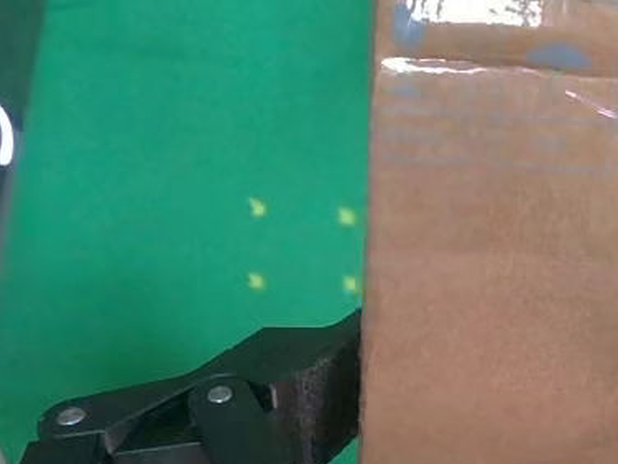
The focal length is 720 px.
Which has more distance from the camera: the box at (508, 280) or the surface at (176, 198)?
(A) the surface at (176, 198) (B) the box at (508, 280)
A
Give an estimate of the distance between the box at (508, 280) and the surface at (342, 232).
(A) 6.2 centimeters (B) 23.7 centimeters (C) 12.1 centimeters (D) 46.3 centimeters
D
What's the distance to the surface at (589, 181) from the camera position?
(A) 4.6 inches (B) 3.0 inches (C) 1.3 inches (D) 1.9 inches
A
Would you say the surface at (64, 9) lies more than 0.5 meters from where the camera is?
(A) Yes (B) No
A
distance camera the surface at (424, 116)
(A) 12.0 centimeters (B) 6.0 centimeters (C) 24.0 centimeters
A
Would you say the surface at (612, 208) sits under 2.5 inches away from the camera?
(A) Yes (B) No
B
